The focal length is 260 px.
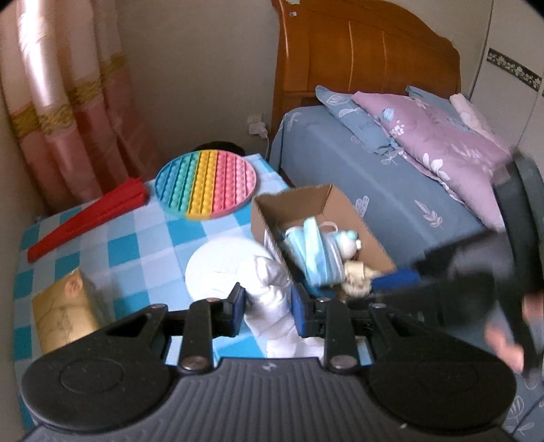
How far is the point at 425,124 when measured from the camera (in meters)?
0.768

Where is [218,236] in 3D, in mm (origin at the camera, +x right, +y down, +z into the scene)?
(-78, 15, 379)

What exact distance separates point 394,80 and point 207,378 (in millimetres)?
1546

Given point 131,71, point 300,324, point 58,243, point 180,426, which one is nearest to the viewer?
point 180,426

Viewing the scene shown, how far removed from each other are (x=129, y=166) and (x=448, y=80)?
6.774ft

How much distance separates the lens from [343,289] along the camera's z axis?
316mm

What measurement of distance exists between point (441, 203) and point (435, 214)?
0.072 metres

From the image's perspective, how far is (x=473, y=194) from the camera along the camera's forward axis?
585 millimetres

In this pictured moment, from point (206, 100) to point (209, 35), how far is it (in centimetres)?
30.6

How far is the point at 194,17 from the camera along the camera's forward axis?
69.5cm

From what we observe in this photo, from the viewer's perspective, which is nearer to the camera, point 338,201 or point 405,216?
point 338,201

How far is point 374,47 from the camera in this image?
964mm

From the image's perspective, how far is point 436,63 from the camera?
116.7 cm

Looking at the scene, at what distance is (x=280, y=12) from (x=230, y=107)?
1.670ft

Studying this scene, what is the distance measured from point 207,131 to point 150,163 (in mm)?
325

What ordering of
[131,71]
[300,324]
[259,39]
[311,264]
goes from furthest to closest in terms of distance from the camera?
[259,39]
[131,71]
[311,264]
[300,324]

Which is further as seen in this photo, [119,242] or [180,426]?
[119,242]

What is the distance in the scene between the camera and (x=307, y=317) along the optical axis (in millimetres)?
99

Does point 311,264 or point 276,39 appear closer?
point 311,264

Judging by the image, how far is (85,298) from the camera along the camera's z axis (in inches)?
8.84

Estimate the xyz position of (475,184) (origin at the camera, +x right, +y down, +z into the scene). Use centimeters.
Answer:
(62.9, -13.0, 57.9)

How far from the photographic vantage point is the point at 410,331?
0.073 meters

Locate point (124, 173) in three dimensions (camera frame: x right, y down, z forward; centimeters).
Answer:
(-40.0, -14.7, 60.5)
